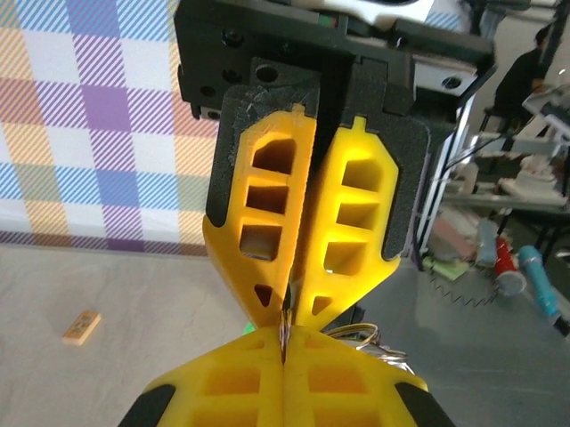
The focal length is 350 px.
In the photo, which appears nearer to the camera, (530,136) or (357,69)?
(357,69)

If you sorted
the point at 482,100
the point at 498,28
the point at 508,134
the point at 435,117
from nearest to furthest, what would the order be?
the point at 435,117, the point at 498,28, the point at 508,134, the point at 482,100

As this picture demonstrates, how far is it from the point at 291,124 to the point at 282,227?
2.8 centimetres

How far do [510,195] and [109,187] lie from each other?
1.26 meters

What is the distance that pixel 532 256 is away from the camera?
2.719 ft

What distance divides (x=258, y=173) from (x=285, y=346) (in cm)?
4.4

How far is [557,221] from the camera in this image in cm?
154.8

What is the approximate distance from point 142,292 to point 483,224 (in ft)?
2.77

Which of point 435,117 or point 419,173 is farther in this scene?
point 435,117

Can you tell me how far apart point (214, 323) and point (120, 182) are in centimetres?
39.2

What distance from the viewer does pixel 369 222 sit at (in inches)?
3.82

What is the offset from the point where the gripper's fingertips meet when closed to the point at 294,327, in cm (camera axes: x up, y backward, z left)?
(0.7, 0.5, -0.3)

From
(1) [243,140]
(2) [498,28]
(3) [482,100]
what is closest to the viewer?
(1) [243,140]

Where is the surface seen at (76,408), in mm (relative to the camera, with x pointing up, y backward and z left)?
(-258, -459, 270)

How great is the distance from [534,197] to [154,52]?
4.035 ft

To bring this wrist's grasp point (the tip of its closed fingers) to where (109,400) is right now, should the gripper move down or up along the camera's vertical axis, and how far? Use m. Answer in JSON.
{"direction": "down", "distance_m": 0.219}

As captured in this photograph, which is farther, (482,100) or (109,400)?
(482,100)

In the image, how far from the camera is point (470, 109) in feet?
2.23

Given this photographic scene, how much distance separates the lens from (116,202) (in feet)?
2.62

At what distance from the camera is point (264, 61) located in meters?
0.10

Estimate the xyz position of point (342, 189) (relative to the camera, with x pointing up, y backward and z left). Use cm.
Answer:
(0.7, -9.4, -1.7)

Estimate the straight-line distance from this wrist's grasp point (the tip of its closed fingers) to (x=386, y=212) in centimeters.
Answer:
4.6

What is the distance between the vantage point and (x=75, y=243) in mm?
850

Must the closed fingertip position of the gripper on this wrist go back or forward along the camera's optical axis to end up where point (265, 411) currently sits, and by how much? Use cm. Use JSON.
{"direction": "back", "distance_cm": 3.6}

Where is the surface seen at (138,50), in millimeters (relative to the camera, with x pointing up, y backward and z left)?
(308, -650, 265)

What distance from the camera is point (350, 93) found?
0.309 feet

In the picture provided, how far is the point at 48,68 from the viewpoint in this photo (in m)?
0.66
